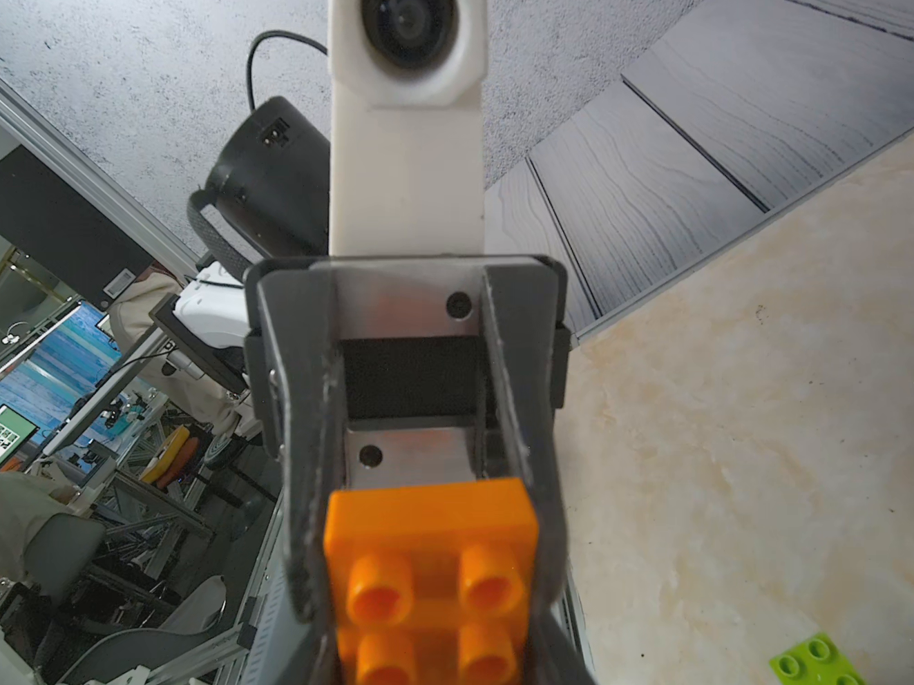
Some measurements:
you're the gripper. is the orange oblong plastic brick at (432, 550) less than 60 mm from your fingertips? yes
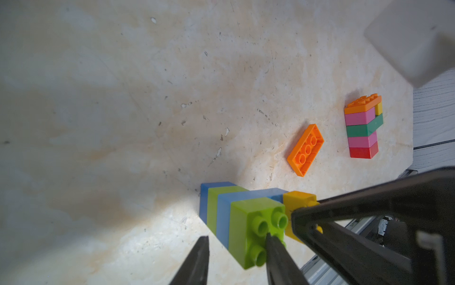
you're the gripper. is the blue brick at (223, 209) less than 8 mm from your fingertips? no
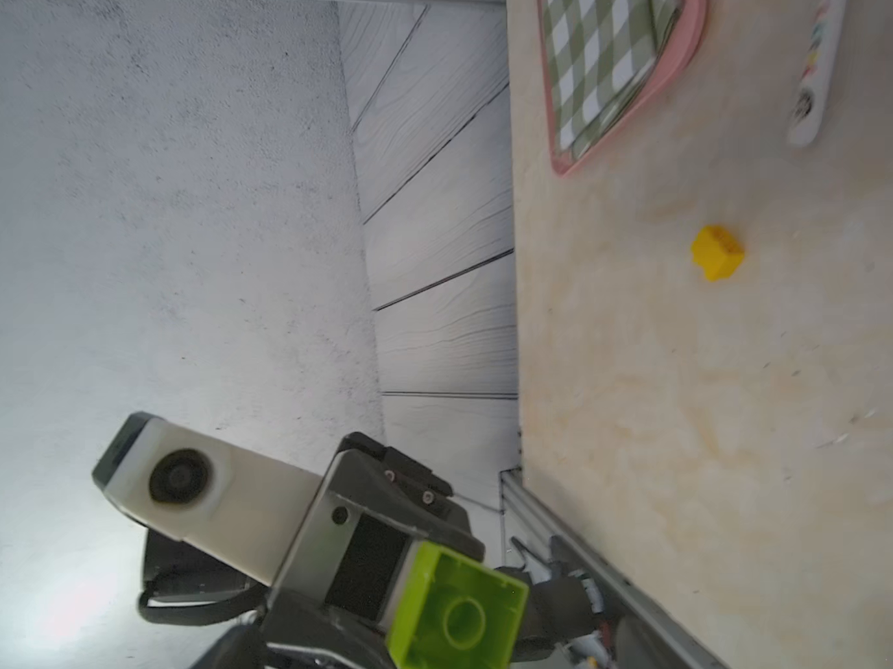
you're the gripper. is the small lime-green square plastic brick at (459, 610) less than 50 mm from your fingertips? yes
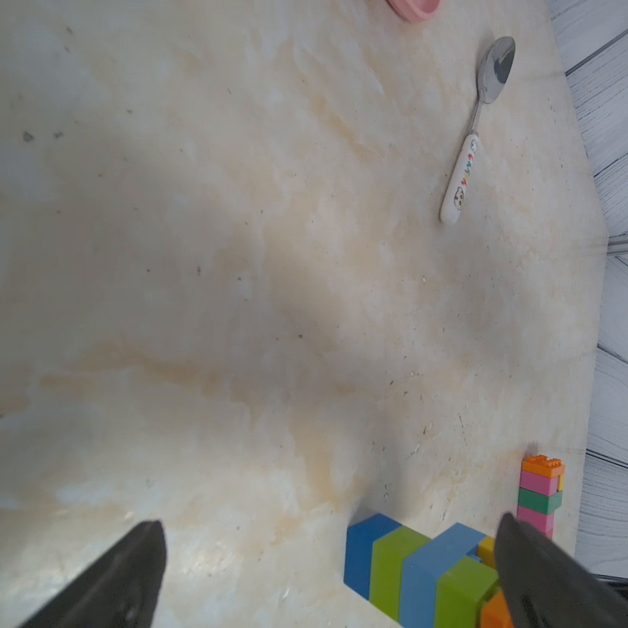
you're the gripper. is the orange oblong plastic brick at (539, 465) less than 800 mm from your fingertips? yes
